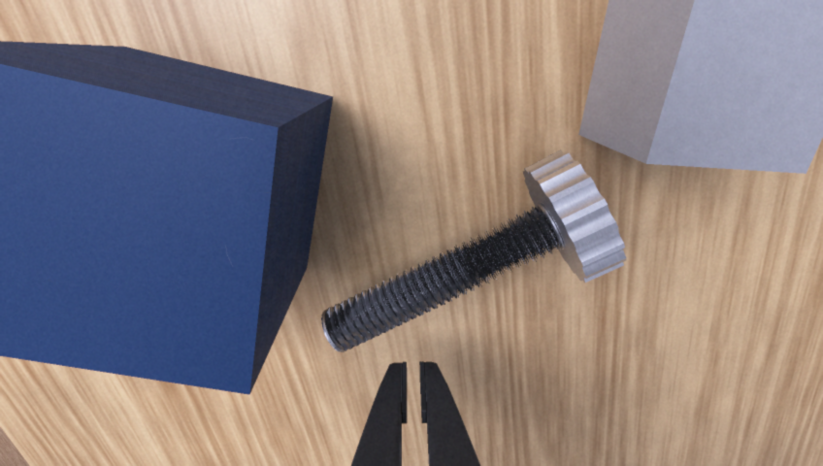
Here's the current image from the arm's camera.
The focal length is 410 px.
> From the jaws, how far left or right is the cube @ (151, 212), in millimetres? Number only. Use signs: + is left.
49
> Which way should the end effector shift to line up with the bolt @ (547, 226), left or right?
right
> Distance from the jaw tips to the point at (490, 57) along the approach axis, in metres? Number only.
0.026
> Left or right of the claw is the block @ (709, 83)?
right
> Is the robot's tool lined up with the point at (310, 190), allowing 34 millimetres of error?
no
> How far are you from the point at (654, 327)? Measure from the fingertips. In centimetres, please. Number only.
10.1
